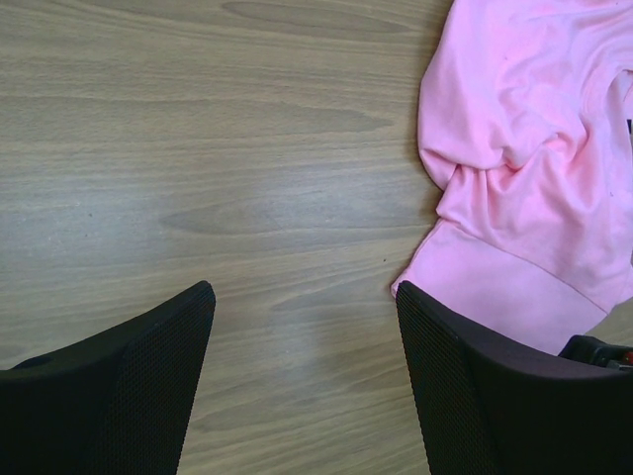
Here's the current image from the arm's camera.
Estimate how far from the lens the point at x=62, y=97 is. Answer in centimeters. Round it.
23 centimeters
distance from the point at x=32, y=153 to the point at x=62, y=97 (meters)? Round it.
0.04 meters
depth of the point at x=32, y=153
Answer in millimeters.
226 millimeters
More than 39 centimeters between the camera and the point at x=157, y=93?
no
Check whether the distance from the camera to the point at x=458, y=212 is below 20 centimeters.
no
